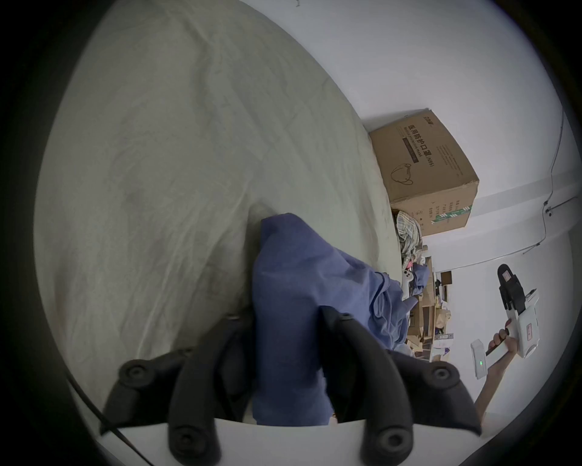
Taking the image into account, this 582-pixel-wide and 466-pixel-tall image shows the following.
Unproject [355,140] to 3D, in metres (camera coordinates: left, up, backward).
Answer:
(-0.201, 0.293, -0.463)

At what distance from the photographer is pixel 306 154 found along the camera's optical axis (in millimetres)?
188

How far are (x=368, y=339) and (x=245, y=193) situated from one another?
0.111 metres

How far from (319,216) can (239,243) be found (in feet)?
0.335

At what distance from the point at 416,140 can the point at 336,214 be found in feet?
3.137

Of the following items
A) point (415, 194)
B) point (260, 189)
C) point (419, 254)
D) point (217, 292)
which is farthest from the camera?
point (419, 254)

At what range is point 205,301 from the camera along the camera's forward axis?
0.080 metres

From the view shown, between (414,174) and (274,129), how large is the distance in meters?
0.838

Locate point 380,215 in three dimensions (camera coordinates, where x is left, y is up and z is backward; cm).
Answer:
(-25.5, 5.3, -45.0)

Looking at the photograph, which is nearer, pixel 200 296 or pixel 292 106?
pixel 200 296

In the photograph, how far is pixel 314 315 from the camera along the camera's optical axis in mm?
93

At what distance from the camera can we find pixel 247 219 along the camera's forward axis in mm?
109

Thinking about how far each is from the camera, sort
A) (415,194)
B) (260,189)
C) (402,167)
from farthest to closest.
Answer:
(402,167) > (415,194) > (260,189)

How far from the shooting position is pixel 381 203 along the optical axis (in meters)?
0.515

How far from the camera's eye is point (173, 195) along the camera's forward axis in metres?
0.074

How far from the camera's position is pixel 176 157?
0.254 ft

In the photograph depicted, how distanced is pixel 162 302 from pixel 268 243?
0.069 metres

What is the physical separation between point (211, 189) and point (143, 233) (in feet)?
0.153

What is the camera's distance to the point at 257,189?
0.121 meters

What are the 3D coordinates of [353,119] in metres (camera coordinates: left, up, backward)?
(-0.262, 0.486, -0.593)

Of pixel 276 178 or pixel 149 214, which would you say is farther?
pixel 276 178

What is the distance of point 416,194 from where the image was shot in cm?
64.9
